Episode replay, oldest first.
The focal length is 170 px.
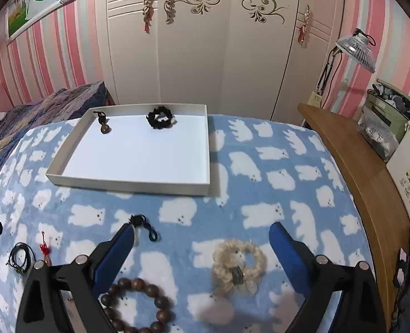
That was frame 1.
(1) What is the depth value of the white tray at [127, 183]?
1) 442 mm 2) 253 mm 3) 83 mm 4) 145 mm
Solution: 2
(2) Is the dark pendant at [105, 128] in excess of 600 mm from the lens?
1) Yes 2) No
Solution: 2
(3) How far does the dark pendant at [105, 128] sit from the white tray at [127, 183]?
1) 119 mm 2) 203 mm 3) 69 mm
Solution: 2
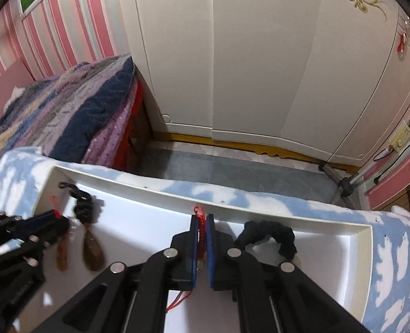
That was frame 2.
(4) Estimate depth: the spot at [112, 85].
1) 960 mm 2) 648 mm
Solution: 2
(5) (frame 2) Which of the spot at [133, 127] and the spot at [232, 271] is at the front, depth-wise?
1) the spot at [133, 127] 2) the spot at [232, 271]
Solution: 2
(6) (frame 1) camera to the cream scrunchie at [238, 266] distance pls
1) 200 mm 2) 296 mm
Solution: 1
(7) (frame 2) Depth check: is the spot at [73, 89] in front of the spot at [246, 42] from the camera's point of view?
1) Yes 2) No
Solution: 2
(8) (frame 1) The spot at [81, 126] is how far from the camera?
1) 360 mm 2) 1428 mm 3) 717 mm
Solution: 1
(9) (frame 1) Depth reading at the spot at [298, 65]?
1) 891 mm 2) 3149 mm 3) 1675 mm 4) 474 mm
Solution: 1
